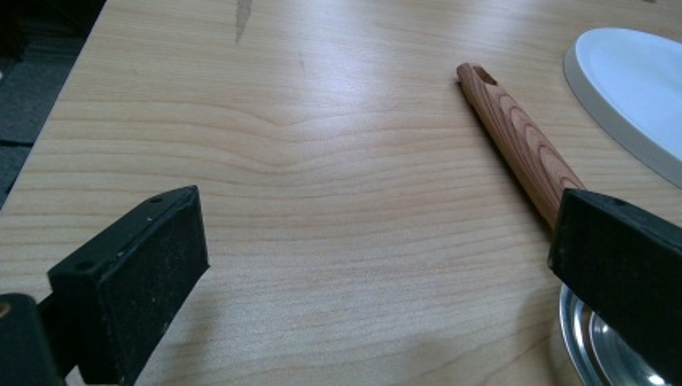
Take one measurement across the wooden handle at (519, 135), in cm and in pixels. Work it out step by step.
Physical span ≈ 2.0 cm
Edges: (501, 150), (534, 125)
Span in the image = √((534 - 501)² + (150 - 125)²) = 41 px
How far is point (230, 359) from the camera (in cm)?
9.8
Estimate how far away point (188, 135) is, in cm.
14.5
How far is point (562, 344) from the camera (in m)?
0.12
